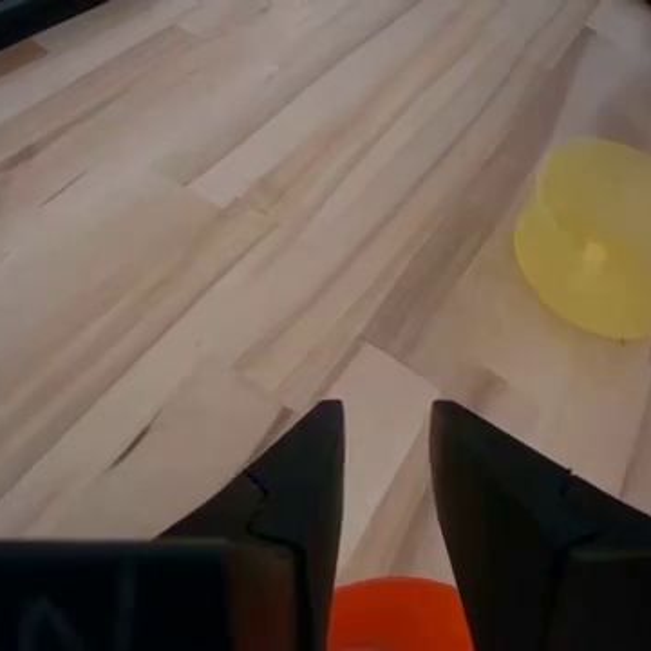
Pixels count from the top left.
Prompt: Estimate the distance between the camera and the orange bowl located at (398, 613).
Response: 20.9cm

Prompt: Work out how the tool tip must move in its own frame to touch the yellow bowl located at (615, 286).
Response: 12.4cm right, 2.1cm down, 17.9cm forward

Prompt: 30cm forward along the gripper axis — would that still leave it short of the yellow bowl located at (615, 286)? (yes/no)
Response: no

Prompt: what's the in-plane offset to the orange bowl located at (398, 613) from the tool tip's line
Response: 1.0cm right, 11.2cm down

